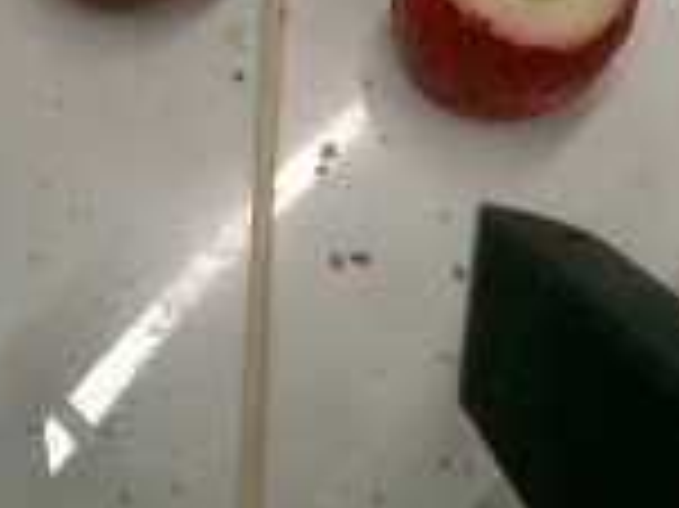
Operator: At what distance from the camera does the surface at 164,312 appear?
Robot: approx. 0.125 m
Operator: Where along the depth axis is the surface at 195,298, counting from the camera?
Robot: approx. 0.127 m
Operator: How far does the surface at 487,164 lie from the point of view of this shot?
Robot: approx. 0.142 m
Operator: Is the separation between the surface at 317,379 and the camera under 0.3 m?
Robot: yes
Operator: depth of the surface at 591,505
Robot: approx. 0.079 m
Operator: camera to the surface at 366,361 distance pls
Robot: approx. 0.128 m
